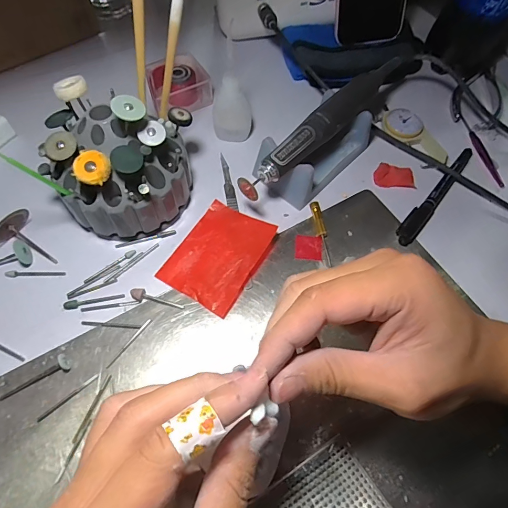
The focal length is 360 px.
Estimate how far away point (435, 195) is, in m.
0.330
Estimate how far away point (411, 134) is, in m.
0.353
